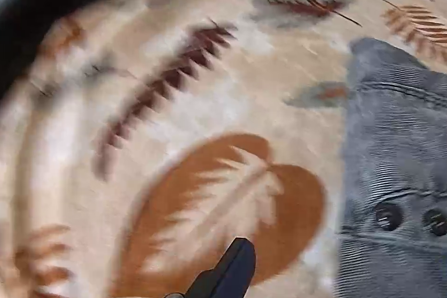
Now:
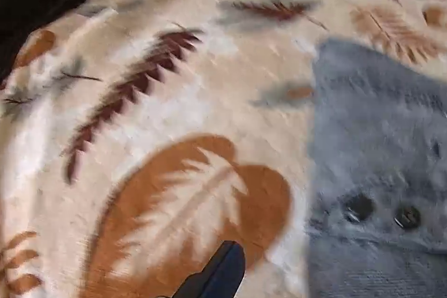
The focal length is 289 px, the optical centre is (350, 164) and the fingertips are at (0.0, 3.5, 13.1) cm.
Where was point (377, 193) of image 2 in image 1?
[407, 198]
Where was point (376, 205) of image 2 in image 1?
[405, 209]
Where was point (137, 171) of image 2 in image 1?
[173, 168]
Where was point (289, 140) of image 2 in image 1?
[324, 141]
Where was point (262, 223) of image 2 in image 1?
[298, 223]
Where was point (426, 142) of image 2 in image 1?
out of view
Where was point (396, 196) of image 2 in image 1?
[425, 201]
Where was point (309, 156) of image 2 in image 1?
[344, 158]
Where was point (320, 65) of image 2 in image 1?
[355, 65]
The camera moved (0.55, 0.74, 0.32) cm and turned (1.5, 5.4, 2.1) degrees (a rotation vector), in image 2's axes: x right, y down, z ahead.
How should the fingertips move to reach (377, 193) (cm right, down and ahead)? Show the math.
In image 1: (407, 198)
Lens distortion: too large to triangulate
Depth ≈ 14.3 cm
Right of the camera = (x − centre x) × depth ÷ focal length = (377 − 350) × 14.3 ÷ 289 = 1.3 cm
Down from the camera = (y − centre y) × depth ÷ focal length = (193 − 164) × 14.3 ÷ 289 = 1.4 cm
Offset = (right, down, depth) − fingertips = (1.3, 1.4, 14.3) − (0.0, 3.5, 13.1) = (1.3, -2.1, 1.2) cm
Would the fingertips close on that exact spot? no
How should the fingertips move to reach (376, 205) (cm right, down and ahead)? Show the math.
In image 1: (405, 209)
Lens distortion: too large to triangulate
Depth ≈ 13.9 cm
Right of the camera = (x − centre x) × depth ÷ focal length = (376 − 350) × 13.9 ÷ 289 = 1.3 cm
Down from the camera = (y − centre y) × depth ÷ focal length = (205 − 164) × 13.9 ÷ 289 = 2.0 cm
Offset = (right, down, depth) − fingertips = (1.3, 2.0, 13.9) − (0.0, 3.5, 13.1) = (1.3, -1.5, 0.8) cm
Would the fingertips close on that exact spot? maybe
